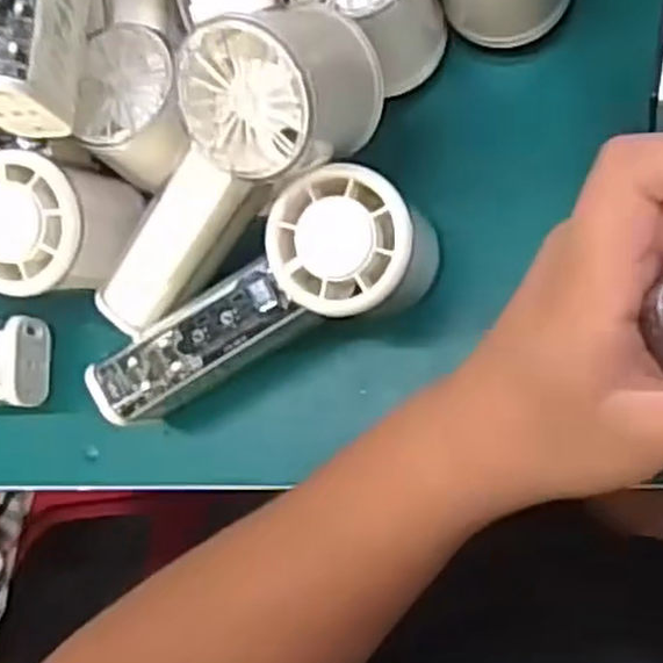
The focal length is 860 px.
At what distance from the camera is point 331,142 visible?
13.53 inches

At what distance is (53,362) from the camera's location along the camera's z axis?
43.3cm

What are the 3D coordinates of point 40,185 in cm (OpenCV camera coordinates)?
(-11.1, -5.8, 37.9)

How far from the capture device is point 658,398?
8.56 inches

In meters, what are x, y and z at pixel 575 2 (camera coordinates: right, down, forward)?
(0.109, -0.145, 0.372)

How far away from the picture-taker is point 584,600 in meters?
0.35

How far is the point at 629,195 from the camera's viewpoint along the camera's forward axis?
0.21 meters

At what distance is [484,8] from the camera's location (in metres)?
0.37

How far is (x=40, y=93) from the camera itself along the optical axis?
371 millimetres

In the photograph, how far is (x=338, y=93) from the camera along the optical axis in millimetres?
340

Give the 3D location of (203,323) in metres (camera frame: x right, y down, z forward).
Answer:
(-0.048, -0.003, 0.372)

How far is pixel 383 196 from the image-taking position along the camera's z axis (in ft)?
1.08
